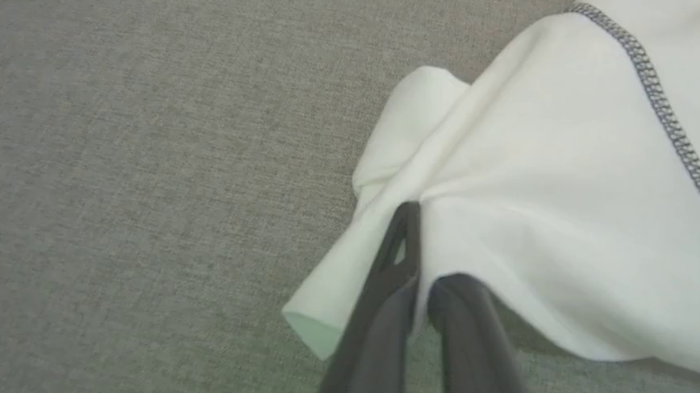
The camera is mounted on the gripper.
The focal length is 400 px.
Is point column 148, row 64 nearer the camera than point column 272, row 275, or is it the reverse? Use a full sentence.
In this photo, of point column 148, row 64 and point column 272, row 275, the one closer to the camera is point column 272, row 275.

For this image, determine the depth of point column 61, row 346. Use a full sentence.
The camera is separated from point column 61, row 346 by 129 mm.

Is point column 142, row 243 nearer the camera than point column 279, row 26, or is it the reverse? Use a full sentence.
Of point column 142, row 243 and point column 279, row 26, the shallower in depth is point column 142, row 243.

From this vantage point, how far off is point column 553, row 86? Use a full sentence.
Point column 553, row 86 lies at roughly 127 mm from the camera.

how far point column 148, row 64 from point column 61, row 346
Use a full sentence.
The straight-line distance between point column 148, row 64 and point column 61, row 346 is 116 mm.

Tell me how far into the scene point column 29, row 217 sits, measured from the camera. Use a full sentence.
The z-distance from the camera to point column 29, row 217 is 150 mm.

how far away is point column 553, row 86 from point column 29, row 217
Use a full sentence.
A straight line from point column 29, row 217 to point column 553, row 86 would be 188 mm long.

